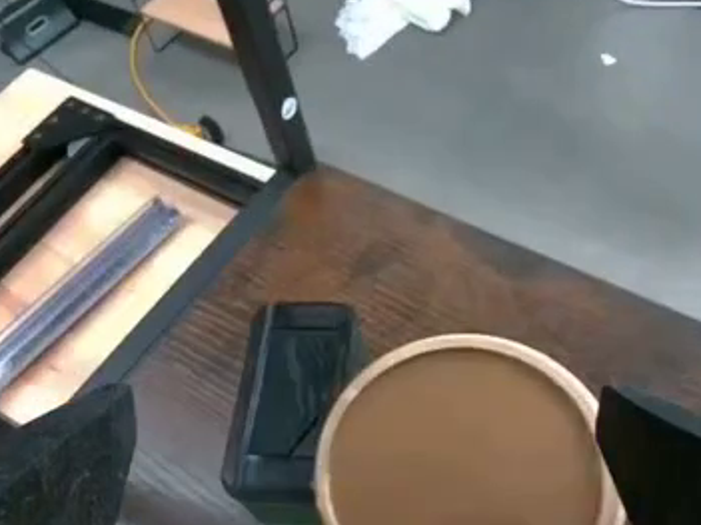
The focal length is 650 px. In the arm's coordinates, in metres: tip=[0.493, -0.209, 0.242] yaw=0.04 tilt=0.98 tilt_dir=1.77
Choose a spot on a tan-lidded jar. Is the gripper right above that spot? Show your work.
Tan-lidded jar: pixel (458, 478)
Where the gripper would land: (392, 463)
Gap right in the picture ≈ 0.013 m
Gap up in the picture ≈ -0.004 m
Picture right, in the arm's axes = (cos(yaw), sin(yaw)) = (cos(0.04), sin(0.04)) = (0.999, 0.040)
Picture up, in the arm's axes = (-sin(yaw), cos(yaw)) = (-0.040, 0.999)
Move = gap right · picture right + gap up · picture up = 0.013 · (0.999, 0.040) + (-0.004) · (-0.040, 0.999) = (0.013, -0.003) m
Target = tip + move = (0.493, -0.209) + (0.013, -0.003) = (0.506, -0.212) m
Length of the move = √(0.013² + (-0.003)²) = 0.013 m
Lined up (within 0.02 m)? 0.013 < 0.02, so yes
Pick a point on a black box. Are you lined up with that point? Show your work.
Black box: pixel (288, 396)
Where the gripper would land: (392, 463)
Gap right in the picture ≈ -0.030 m
Gap up in the picture ≈ 0.032 m
Picture right, in the arm's axes = (cos(yaw), sin(yaw)) = (cos(0.04), sin(0.04)) = (0.999, 0.040)
Picture up, in the arm's axes = (-sin(yaw), cos(yaw)) = (-0.040, 0.999)
Move = gap right · picture right + gap up · picture up = -0.030 · (0.999, 0.040) + 0.032 · (-0.040, 0.999) = (-0.031, 0.031) m
Target = tip + move = (0.493, -0.209) + (-0.031, 0.031) = (0.462, -0.178) m
Length of the move = √((-0.031)² + 0.031²) = 0.044 m
Lined up (within 0.02 m)? 0.044 ≥ 0.02, so no
